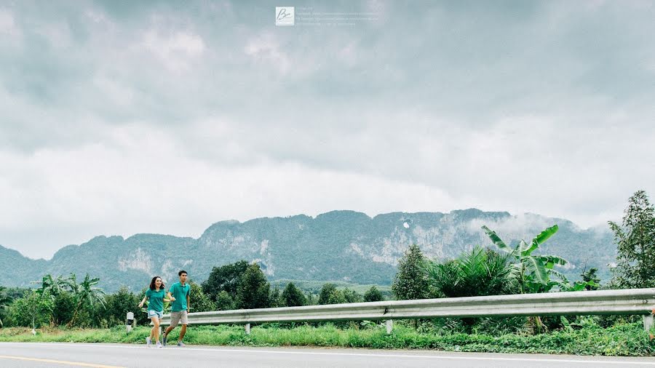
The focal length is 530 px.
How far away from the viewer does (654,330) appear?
25.2 ft

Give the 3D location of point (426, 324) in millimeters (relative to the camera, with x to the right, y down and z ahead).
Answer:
(2109, 2974, 11227)

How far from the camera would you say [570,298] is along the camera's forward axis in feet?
27.3

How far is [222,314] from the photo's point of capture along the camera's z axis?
1392 centimetres

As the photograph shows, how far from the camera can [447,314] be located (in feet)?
31.2

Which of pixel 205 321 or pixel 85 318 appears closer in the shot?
pixel 205 321

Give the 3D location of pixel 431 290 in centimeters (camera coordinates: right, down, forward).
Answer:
(239, 246, 1220)

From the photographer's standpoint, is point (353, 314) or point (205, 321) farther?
point (205, 321)

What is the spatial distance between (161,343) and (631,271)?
30.6 m

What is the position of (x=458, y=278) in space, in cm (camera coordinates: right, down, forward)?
(278, 202, 1125)

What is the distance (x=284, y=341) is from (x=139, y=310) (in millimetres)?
71899

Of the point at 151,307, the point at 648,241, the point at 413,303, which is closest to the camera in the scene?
the point at 413,303

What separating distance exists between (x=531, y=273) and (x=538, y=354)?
13.3ft

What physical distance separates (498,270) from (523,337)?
2542 mm

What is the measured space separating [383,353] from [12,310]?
2099 inches

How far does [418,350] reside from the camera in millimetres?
9438

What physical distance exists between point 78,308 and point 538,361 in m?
59.5

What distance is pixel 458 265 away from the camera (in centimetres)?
1148

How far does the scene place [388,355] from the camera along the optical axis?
8852 mm

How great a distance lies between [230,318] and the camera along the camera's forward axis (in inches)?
536

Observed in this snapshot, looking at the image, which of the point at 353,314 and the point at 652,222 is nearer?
the point at 353,314

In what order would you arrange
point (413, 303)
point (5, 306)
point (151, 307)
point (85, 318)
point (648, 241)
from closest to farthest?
point (413, 303), point (151, 307), point (648, 241), point (85, 318), point (5, 306)

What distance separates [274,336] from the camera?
11953 mm
